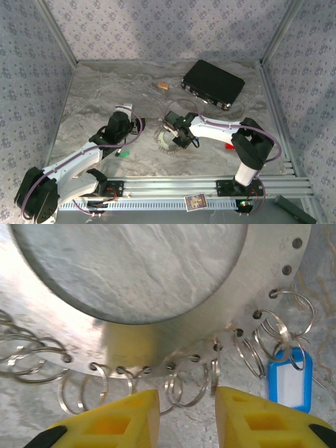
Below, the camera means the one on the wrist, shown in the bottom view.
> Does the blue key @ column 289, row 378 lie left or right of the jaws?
right
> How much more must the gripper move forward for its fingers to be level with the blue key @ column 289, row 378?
~2.7 centimeters
